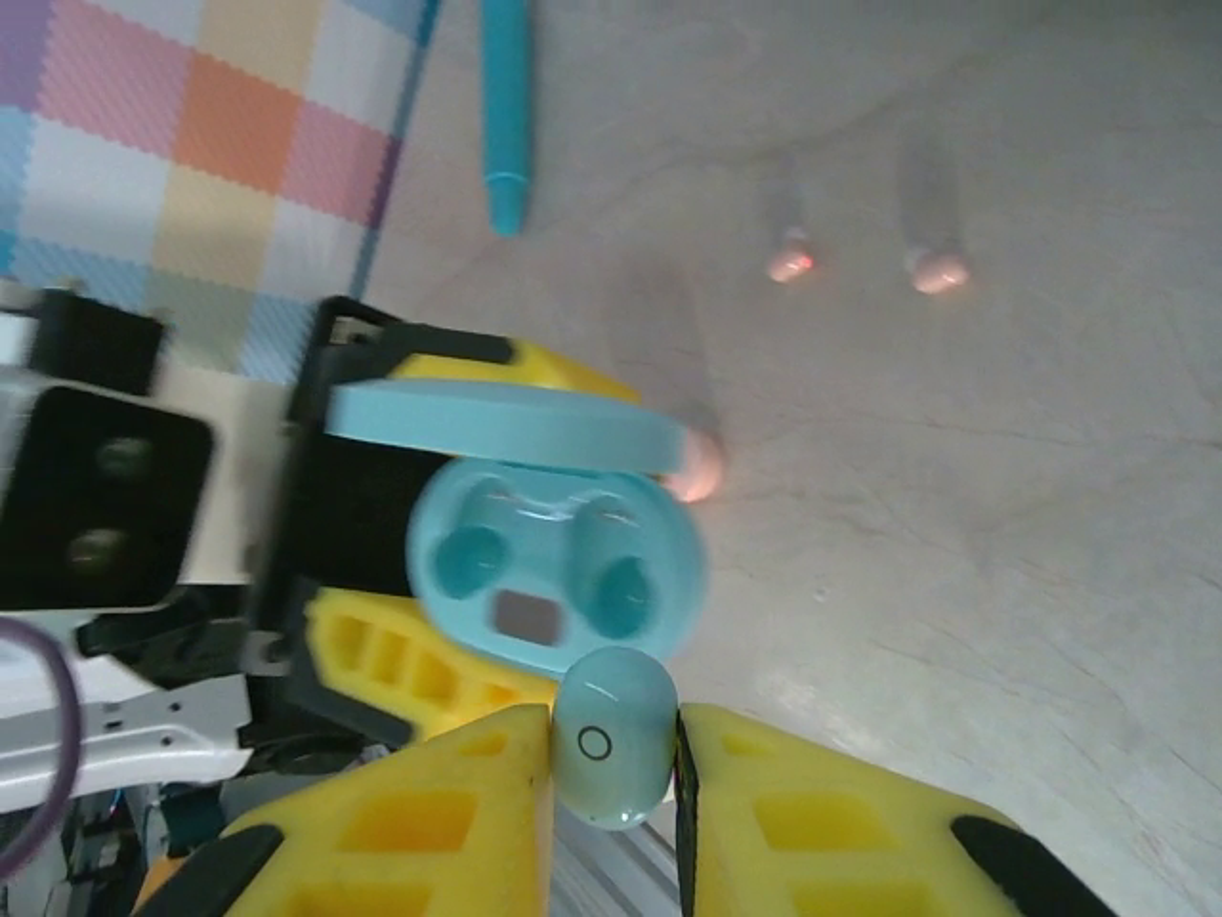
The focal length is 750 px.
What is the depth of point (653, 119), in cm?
45.4
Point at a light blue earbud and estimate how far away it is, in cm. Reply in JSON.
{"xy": [617, 698], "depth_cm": 8.4}
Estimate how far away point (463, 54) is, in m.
0.610
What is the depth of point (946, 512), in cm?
31.6
